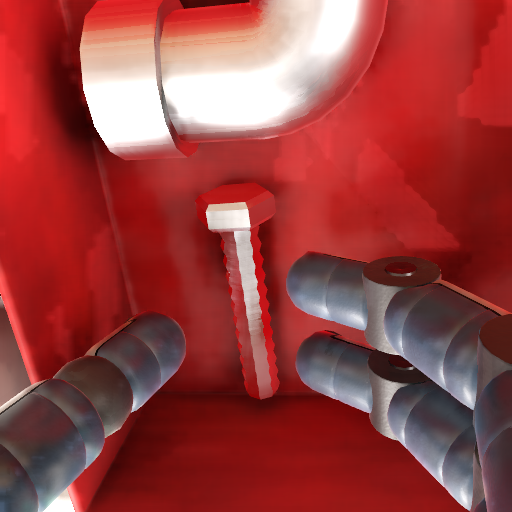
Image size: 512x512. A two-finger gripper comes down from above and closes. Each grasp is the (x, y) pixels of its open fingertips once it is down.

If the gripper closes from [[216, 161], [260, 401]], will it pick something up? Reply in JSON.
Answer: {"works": false, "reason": "blocked"}

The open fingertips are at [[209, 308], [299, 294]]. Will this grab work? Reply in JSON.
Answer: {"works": true}

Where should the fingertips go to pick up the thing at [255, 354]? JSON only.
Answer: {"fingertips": [[196, 293], [310, 293]]}

